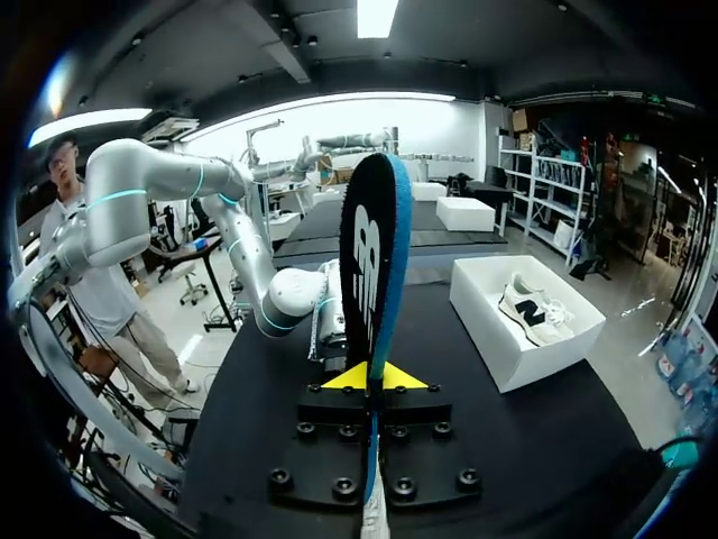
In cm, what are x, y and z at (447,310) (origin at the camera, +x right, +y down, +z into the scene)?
(21.4, 10.3, 68.4)

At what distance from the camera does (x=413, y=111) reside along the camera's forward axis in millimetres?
3678

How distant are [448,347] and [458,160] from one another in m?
3.768

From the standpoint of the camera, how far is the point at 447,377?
47.3 cm

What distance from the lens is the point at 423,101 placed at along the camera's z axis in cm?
357.9

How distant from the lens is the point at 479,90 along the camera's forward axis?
3.343m

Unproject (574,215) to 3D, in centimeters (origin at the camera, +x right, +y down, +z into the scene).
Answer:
(277.9, -85.6, 233.6)

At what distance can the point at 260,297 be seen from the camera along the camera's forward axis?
1.526 ft

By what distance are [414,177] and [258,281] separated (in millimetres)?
3886

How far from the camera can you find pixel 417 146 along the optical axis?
3981 mm

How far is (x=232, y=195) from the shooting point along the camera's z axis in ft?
1.678

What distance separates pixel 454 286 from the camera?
0.677 meters

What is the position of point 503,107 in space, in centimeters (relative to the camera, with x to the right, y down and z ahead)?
(265.3, -352.7, 343.7)

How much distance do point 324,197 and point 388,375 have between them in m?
4.090

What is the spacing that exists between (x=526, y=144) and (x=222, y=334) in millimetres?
5215

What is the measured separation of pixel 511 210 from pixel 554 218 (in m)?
1.193

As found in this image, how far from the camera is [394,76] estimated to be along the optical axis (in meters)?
3.270

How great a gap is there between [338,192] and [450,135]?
2500 millimetres

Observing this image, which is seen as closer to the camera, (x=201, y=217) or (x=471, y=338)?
(x=471, y=338)

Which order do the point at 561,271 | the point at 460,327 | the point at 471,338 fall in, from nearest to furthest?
the point at 471,338 < the point at 460,327 < the point at 561,271

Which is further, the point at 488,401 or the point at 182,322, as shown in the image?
the point at 182,322

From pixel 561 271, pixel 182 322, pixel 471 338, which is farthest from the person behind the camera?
pixel 561 271

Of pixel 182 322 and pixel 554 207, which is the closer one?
pixel 182 322
